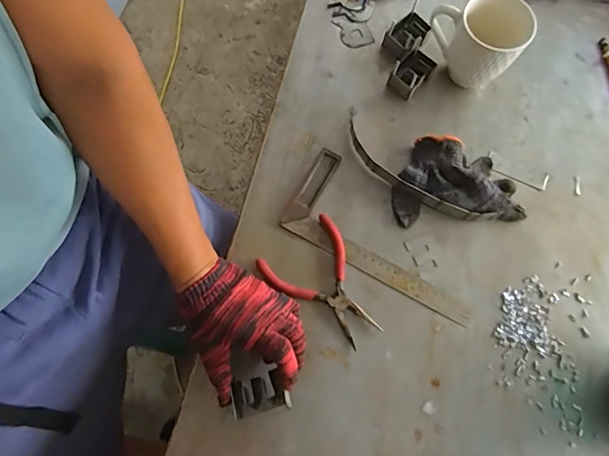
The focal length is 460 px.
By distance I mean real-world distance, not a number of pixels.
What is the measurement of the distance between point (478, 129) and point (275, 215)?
0.962 ft

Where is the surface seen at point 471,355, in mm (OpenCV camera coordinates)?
(191, 145, 531)

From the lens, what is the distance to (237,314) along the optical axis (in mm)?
473

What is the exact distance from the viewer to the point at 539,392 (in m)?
0.521

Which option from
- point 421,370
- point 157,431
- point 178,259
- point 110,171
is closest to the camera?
point 110,171

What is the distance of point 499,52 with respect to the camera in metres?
0.511

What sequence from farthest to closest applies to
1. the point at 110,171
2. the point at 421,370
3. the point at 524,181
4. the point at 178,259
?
the point at 524,181, the point at 421,370, the point at 178,259, the point at 110,171

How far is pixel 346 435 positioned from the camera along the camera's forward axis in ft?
1.660

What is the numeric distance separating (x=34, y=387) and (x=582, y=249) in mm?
646

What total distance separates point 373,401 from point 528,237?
0.896 ft

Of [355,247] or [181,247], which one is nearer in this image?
[181,247]

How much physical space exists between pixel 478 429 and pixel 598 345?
174 millimetres

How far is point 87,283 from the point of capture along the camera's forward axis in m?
0.485

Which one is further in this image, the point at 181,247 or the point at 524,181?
the point at 524,181

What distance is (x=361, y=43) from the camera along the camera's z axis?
2.056ft

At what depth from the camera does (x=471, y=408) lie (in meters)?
0.517

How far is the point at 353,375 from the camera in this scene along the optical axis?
1.710 ft

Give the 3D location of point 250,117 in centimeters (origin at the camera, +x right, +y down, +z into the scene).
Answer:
(-16.6, -34.6, 142.3)

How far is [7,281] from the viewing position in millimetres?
386

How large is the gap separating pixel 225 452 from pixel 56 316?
0.228 m

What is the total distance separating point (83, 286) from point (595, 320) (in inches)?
22.67

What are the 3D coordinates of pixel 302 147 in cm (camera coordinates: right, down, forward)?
(-0.2, -10.5, 59.1)

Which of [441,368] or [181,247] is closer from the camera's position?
[181,247]
